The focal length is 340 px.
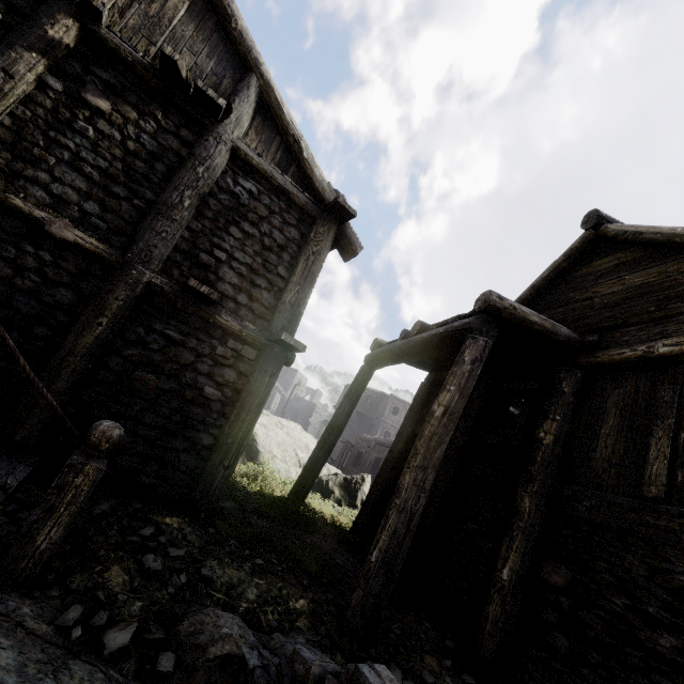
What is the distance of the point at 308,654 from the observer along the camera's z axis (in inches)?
94.1

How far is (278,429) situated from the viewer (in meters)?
14.9

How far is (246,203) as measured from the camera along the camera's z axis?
6.02 metres

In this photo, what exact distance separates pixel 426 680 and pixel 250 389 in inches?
172

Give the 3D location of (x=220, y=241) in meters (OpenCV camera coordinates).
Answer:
(-2.06, -1.71, 5.80)

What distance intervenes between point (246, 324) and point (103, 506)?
10.2 ft

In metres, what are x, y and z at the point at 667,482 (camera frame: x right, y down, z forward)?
(3.95, 1.71, 4.15)

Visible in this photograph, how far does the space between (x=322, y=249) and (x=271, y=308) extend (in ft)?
5.17

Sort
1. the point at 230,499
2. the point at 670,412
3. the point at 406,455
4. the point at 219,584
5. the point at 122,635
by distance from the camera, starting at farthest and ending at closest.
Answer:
the point at 406,455 > the point at 230,499 > the point at 670,412 > the point at 219,584 > the point at 122,635

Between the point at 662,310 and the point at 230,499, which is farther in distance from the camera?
the point at 230,499

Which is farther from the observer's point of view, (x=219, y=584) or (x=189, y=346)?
(x=189, y=346)

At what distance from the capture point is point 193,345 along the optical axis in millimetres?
5426

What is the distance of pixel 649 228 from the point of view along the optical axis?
6133 millimetres

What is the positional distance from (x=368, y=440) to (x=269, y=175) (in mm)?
17051

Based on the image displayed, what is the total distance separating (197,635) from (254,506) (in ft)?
14.5

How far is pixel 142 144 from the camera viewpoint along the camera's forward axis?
5309 mm

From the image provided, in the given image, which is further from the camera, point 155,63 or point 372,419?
point 372,419

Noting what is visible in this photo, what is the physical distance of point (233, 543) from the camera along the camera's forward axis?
15.0 feet

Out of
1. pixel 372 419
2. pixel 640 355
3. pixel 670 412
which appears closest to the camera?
pixel 670 412

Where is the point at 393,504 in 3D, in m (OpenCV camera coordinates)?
(0.72, 2.26, 4.74)

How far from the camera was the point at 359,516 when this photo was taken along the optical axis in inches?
360

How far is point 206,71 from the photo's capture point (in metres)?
5.94

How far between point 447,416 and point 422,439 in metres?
0.51
